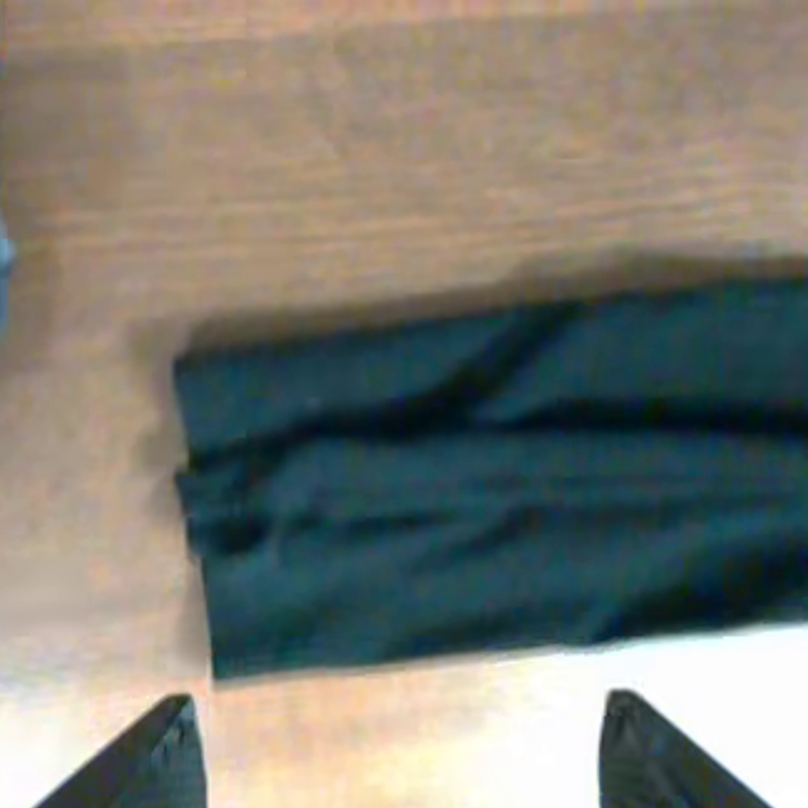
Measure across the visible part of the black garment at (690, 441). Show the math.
Real size ~ 15.9 cm
Endpoints: (688, 291), (694, 629)
Size in pixels = sqrt((694 - 688)**2 + (629 - 291)**2) = 338 px
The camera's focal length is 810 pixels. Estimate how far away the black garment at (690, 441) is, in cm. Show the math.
Depth = focal length * real size / size in pixels = 810 * 15.9 / 338 = 38.1 cm
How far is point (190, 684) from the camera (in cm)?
36.8
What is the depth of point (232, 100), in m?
0.345
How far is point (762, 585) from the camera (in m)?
0.382
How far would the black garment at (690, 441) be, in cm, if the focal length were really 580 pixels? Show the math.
Depth = focal length * real size / size in pixels = 580 * 15.9 / 338 = 27.3 cm
